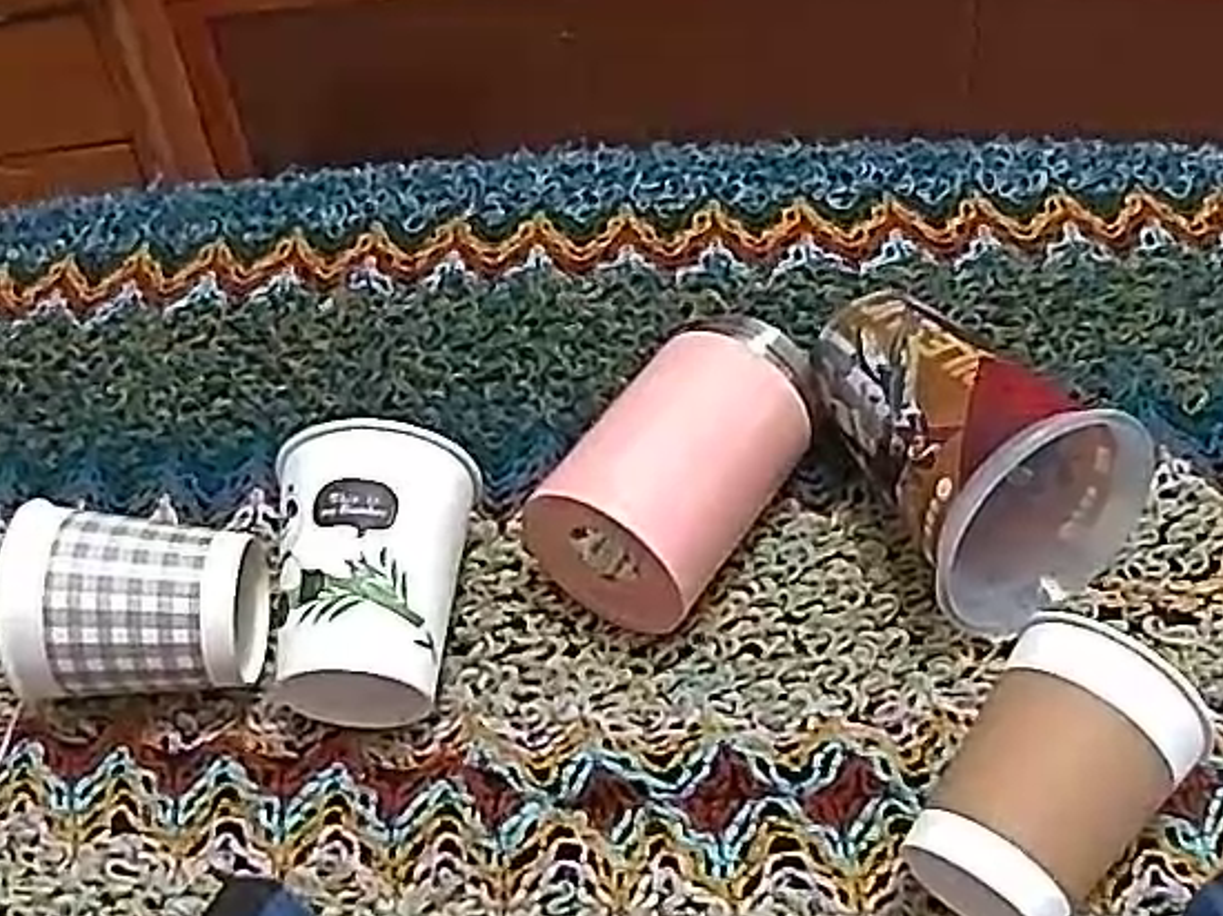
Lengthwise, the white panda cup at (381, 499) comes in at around 4.0 inches.
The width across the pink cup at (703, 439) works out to 2.5 inches.
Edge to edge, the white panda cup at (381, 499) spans 2.2 inches.
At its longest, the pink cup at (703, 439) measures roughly 4.6 inches.
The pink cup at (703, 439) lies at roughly 18.0 inches from the camera.
